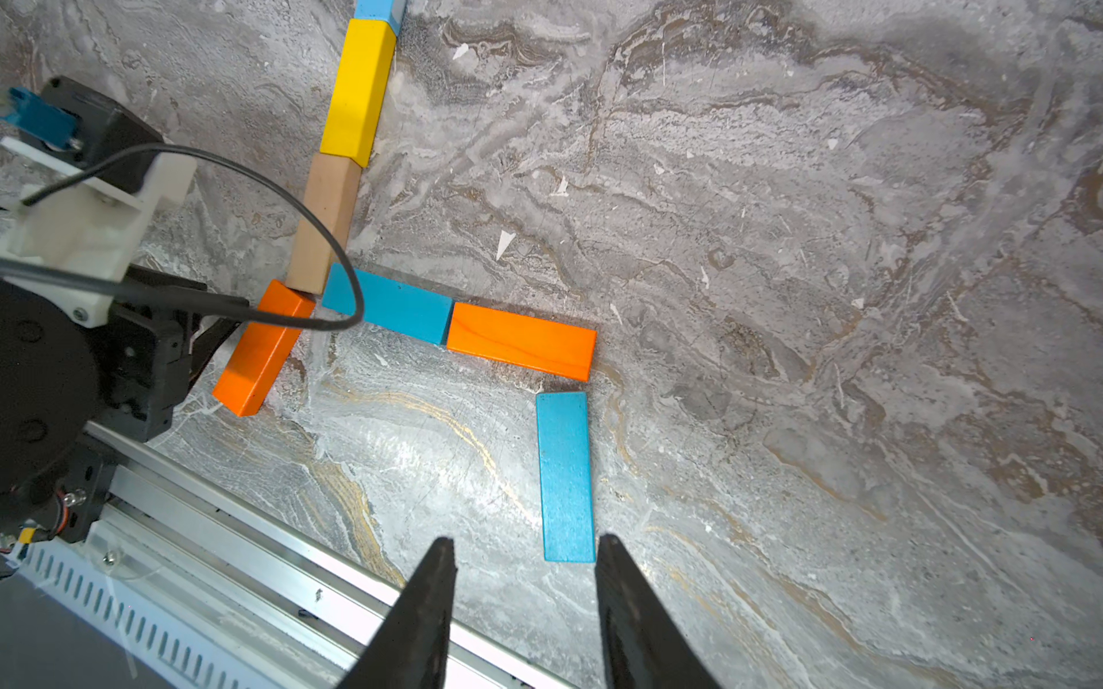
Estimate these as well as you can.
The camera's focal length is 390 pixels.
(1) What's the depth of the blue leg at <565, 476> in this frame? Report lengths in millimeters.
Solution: 225 millimeters.
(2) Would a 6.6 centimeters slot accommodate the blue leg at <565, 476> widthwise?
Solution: Yes.
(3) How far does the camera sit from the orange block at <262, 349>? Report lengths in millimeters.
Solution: 268 millimeters.
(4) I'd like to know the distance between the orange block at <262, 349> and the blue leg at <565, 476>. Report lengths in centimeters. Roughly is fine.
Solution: 22 centimeters.
